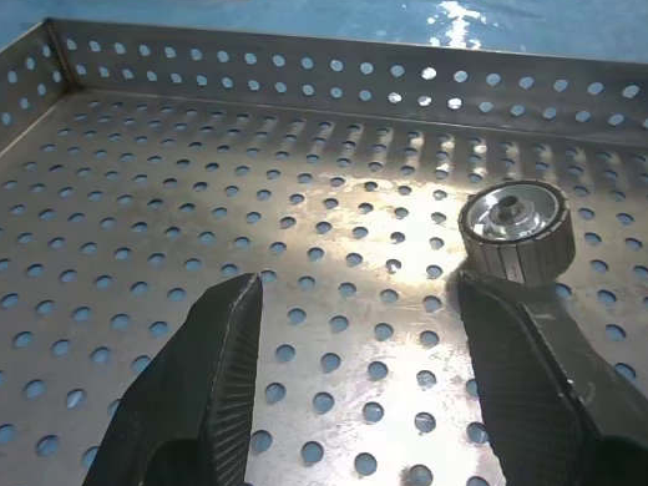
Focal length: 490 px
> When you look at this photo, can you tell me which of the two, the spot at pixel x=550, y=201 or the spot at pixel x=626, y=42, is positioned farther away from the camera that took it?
The spot at pixel x=626, y=42, it's more distant.
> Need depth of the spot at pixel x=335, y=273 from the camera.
The depth is 0.18 metres.
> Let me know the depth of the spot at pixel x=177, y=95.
Close to 0.27 metres.
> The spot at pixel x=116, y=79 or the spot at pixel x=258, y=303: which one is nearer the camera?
I'd say the spot at pixel x=258, y=303.
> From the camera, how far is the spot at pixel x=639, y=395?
Somewhere near 0.07 metres.
